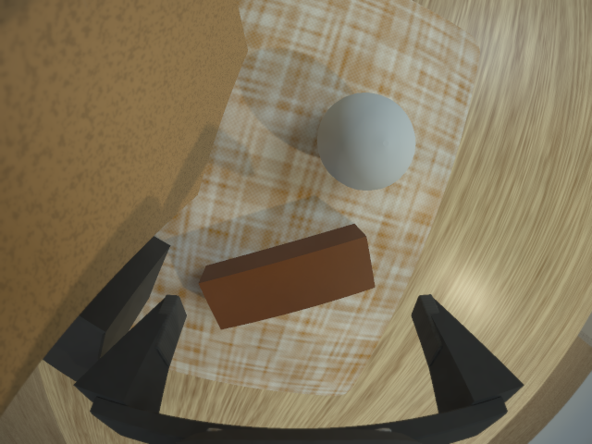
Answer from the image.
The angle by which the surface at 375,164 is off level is 23°.
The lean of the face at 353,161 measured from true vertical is 53°.
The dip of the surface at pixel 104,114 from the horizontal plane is 90°.
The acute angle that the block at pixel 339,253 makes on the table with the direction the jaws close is 15°.
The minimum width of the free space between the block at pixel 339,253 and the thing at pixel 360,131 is 23 mm.
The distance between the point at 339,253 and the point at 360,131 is 60 mm.
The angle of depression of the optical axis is 72°.
